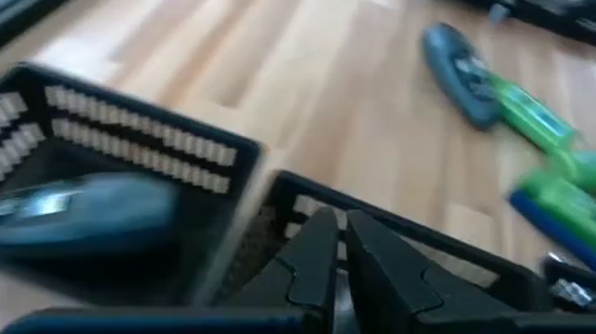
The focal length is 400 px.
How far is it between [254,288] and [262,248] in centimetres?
16.9

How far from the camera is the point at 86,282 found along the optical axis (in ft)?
0.72

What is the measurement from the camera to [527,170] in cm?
35.3

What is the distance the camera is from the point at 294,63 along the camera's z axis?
38.1 centimetres

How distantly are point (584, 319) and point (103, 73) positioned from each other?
35.3 centimetres

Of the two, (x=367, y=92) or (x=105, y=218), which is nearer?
(x=105, y=218)

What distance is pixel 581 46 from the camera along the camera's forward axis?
0.53 metres

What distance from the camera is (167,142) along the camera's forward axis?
0.820 feet

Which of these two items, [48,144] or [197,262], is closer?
[197,262]

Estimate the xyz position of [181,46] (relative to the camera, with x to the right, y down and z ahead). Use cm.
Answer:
(-10.5, -10.9, 36.3)

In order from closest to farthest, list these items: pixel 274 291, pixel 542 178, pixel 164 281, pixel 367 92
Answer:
pixel 274 291
pixel 164 281
pixel 542 178
pixel 367 92

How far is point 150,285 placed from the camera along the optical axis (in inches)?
8.97

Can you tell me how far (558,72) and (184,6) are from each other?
434 mm

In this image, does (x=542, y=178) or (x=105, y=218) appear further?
(x=542, y=178)

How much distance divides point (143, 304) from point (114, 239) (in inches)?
1.67

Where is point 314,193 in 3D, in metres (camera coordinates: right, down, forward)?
(0.009, 0.015, 0.228)

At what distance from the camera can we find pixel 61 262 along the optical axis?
21.3cm

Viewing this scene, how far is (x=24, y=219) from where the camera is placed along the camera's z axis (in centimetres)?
20.4

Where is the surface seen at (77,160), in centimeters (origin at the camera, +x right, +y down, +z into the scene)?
(-14.6, -0.5, 26.7)

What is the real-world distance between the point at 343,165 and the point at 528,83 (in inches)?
10.73

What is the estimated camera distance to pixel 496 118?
0.37 meters

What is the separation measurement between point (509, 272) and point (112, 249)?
0.707ft

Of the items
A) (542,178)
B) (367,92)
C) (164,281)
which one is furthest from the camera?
(367,92)
